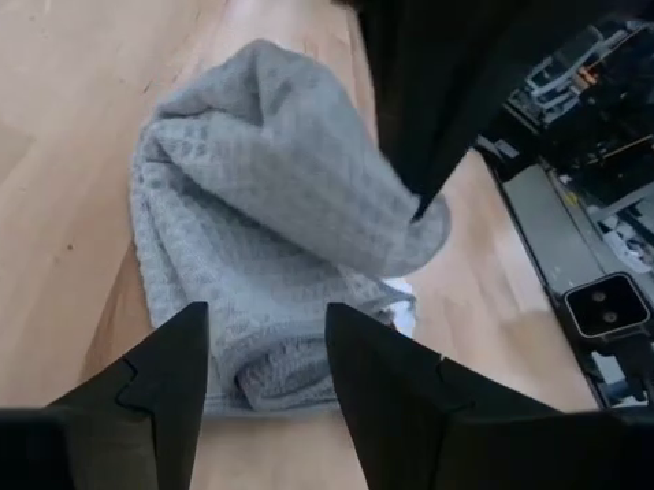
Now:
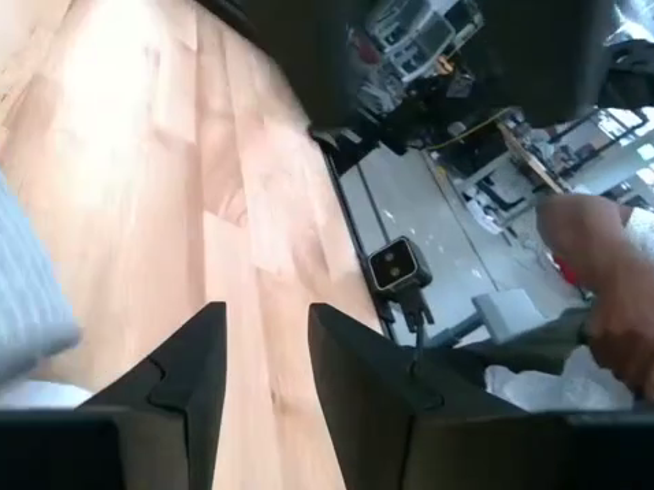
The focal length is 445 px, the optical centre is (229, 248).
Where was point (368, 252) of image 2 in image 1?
[559, 287]
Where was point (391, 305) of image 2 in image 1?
[597, 359]
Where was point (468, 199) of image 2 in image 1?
[606, 230]
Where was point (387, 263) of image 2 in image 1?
[596, 304]
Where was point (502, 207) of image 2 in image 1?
[651, 242]
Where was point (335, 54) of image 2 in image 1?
moved
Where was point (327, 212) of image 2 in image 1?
[504, 235]
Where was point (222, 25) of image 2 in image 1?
hidden
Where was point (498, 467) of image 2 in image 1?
on the gripper
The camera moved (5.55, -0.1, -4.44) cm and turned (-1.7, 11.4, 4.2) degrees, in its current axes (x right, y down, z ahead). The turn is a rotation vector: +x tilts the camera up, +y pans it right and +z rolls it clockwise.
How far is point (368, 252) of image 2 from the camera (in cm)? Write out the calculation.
In image 1: (559, 287)
Lens distortion: small
Corrected for the turn = (559, 287) rotated by (1.7, -11.4, -4.2) degrees = (439, 252)
Parallax in x = 439 - 368 = 71 px
Pixels from centre = 439 - 229 = 210 px
Depth = (focal length * move right - pixels from centre * move ahead) / parallax = (445 * 5.55 - 210 * (-4.44)) / 71 = (2469.75 - (-932.4)) / 71 = 3402.15 / 71 = 47.9 cm
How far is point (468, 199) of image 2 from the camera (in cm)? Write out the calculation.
In image 1: (606, 230)
Lens distortion: small
Corrected for the turn = (606, 230) rotated by (1.7, -11.4, -4.2) degrees = (473, 199)
Parallax in x = 473 - 468 = 5 px, too small to triangulate
Estimated depth ~ 477.8 cm
